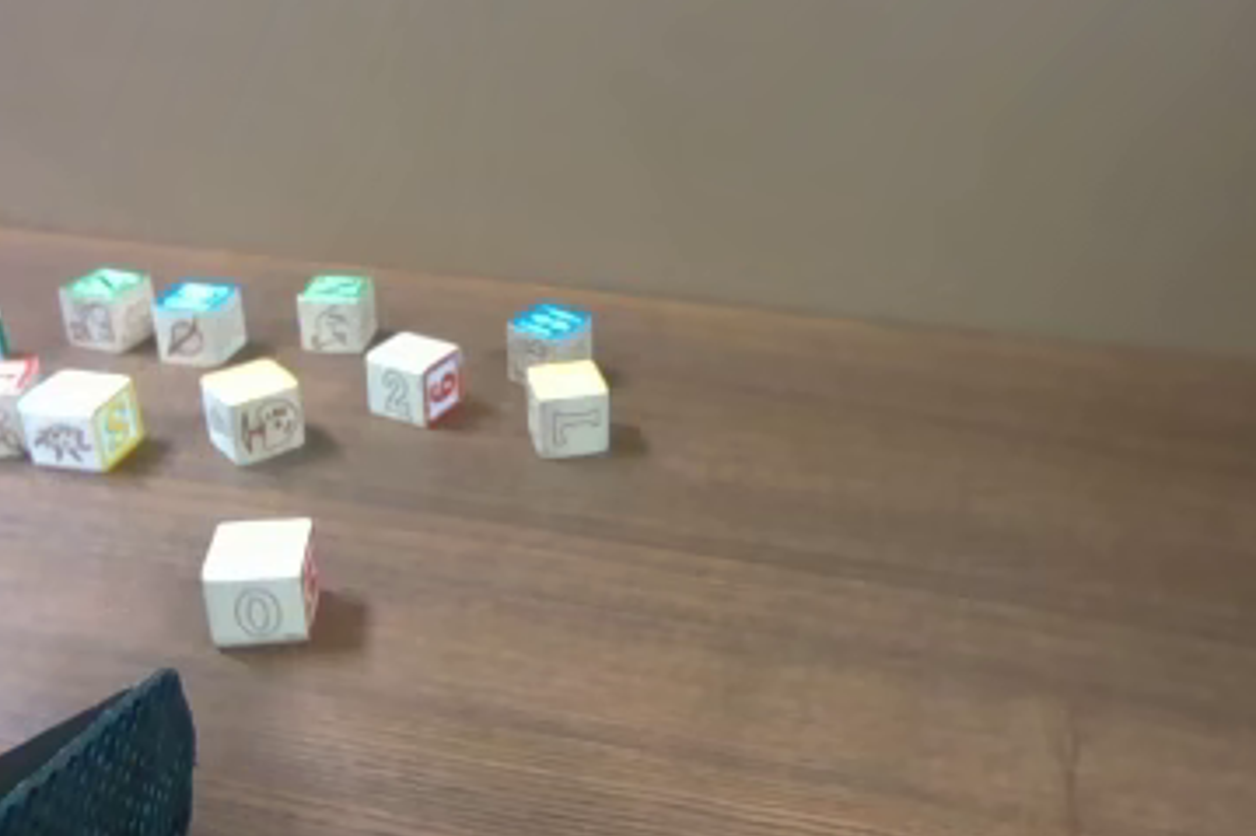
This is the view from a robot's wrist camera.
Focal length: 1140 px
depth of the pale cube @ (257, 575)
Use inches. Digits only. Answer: 14.1
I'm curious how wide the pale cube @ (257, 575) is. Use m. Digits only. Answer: 0.034
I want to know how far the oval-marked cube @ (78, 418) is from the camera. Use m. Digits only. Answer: 0.446
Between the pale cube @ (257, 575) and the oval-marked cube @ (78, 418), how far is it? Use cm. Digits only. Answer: 14.6
